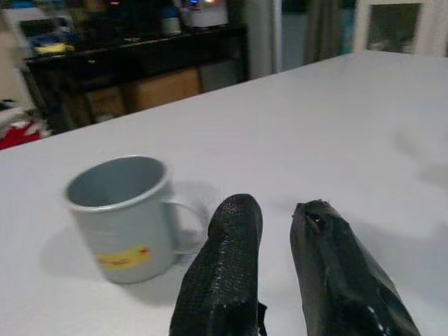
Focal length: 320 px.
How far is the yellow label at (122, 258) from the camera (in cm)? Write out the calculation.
Real size ≈ 4.1 cm
Endpoints: (99, 264), (150, 253)
Apparent size = √((150 - 99)² + (264 - 253)²) = 52 px
Depth = focal length × real size / apparent size = 320 × 4.1 / 52 = 25.2 cm
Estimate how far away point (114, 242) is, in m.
0.231
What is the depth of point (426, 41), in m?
1.151
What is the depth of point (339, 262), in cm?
6.6
